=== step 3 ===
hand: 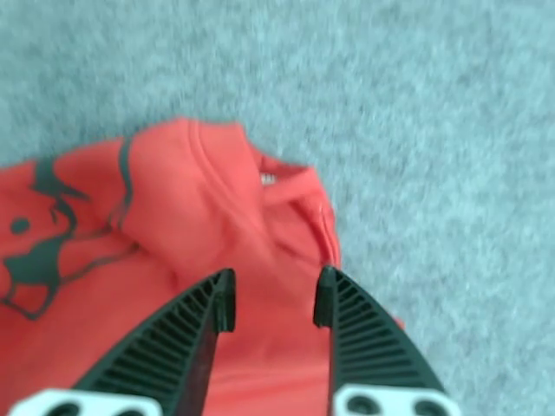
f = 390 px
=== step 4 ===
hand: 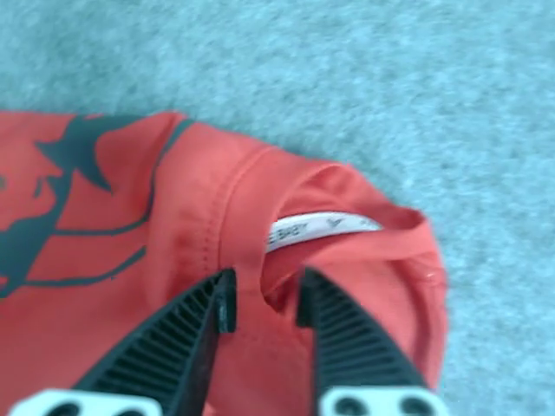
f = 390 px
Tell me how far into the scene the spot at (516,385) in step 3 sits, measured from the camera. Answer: 16.8 centimetres
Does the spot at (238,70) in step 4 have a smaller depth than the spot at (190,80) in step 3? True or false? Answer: true
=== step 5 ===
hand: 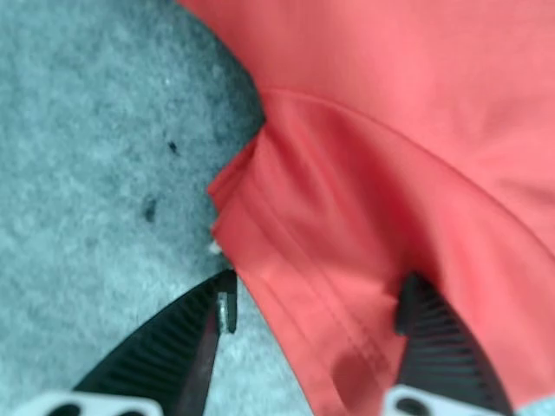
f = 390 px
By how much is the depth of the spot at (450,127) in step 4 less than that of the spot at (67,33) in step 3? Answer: 5.1 centimetres
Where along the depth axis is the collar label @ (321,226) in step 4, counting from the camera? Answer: 13.3 centimetres
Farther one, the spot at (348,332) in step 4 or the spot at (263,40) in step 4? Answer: the spot at (263,40) in step 4
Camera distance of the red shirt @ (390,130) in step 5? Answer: 10.0 centimetres
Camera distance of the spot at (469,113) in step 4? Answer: 16.0 centimetres
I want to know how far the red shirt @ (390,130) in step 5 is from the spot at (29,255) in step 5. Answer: 11.1 centimetres
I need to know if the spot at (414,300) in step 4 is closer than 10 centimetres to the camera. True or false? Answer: false
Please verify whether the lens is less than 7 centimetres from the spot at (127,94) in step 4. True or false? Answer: false
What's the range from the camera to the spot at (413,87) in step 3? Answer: 19.1 centimetres
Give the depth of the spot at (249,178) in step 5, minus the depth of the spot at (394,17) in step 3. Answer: -8.8 centimetres
